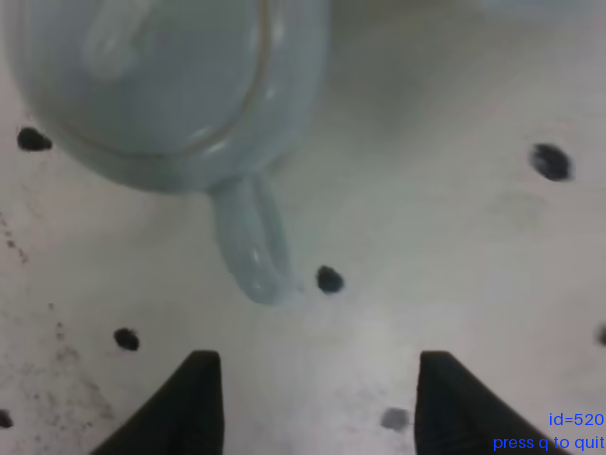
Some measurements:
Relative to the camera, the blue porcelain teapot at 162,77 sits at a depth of 10.7 centimeters.
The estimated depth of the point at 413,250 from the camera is 19.8 centimeters.
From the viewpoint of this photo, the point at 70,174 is 19.6 centimeters away.
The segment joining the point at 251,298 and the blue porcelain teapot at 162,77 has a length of 11.0 centimeters.
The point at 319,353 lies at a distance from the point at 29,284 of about 10.7 centimeters.
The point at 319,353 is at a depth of 21.1 centimeters.
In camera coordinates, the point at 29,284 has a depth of 20.8 centimeters.
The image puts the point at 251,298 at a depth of 20.4 centimeters.
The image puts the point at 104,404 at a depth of 22.0 centimeters.
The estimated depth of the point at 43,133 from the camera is 19.2 centimeters.
